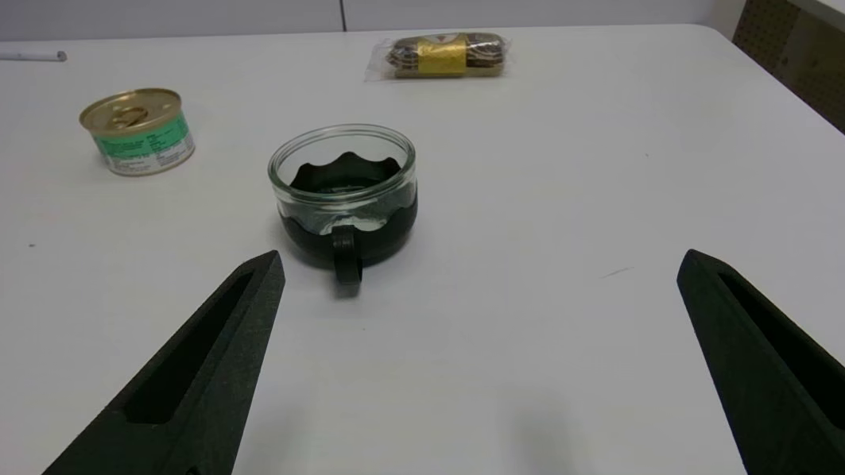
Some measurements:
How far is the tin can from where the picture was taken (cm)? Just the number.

37.3

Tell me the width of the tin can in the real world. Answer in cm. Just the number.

6.4

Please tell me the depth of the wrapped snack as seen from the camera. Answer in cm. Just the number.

51.0

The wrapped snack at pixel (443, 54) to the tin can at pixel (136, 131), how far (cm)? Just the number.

28.9

